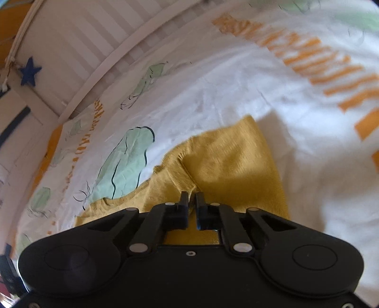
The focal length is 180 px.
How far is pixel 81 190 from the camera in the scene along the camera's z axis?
432 millimetres

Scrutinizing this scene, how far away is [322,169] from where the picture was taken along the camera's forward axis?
0.362 feet

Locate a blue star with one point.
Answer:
[29, 71]

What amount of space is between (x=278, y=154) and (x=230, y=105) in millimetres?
108

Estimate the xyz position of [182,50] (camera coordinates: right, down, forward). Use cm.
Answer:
(-4.0, -42.3, 61.9)

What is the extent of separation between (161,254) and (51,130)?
4.524ft

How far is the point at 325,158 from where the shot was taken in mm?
112

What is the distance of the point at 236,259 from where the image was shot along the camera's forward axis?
0.051m

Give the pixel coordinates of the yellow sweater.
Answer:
[227,166]

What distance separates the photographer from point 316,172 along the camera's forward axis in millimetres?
114

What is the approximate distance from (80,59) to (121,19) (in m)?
0.363

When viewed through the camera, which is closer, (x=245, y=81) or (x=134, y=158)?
(x=245, y=81)

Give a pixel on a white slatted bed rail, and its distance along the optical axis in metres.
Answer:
(100, 47), 0.779 metres

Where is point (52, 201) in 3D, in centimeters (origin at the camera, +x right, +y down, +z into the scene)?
(-60.1, 19.4, 56.7)

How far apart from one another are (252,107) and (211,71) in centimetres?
17.3

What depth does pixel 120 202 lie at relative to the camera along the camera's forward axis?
26.2cm

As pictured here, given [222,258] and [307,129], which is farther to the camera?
[307,129]

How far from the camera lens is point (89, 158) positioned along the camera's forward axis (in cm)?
53.8

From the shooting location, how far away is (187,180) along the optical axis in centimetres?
16.8

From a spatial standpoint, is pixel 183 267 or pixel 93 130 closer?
pixel 183 267
